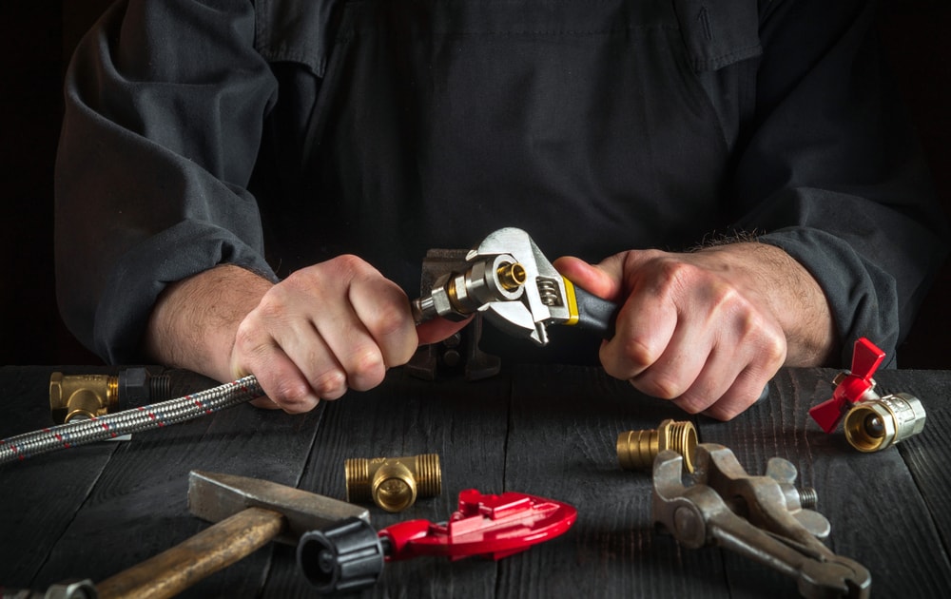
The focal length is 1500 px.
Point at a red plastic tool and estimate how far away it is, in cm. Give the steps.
Pixel: (482, 527)
Edges: (381, 538), (577, 513)
Span in pixels = √((577 - 381)² + (538 - 513)²) = 198 px
True span ≈ 9.9 cm
Distance = focal length · true span / span in pixels = 1500 · 9.9 / 198 = 75.0 cm
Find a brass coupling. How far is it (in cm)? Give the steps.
Pixel: (104, 393)
Edges: (49, 400), (168, 384)
Span in pixels = √((168 - 49)² + (400 - 384)²) = 120 px
True span ≈ 7.4 cm
Distance = focal length · true span / span in pixels = 1500 · 7.4 / 120 = 92.5 cm
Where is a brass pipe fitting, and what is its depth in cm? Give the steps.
Pixel: (393, 480)
Edges: (346, 482), (441, 477)
Span in pixels = √((441 - 346)² + (482 - 477)²) = 95 px
True span ≈ 5.1 cm
Distance = focal length · true span / span in pixels = 1500 · 5.1 / 95 = 80.5 cm
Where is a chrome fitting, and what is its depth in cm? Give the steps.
Pixel: (883, 421)
Edges: (845, 434), (923, 408)
Span in pixels = √((923 - 845)² + (434 - 408)²) = 82 px
True span ≈ 4.8 cm
Distance = focal length · true span / span in pixels = 1500 · 4.8 / 82 = 87.8 cm
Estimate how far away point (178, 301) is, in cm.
101.6
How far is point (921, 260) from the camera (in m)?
1.142
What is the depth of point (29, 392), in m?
0.967
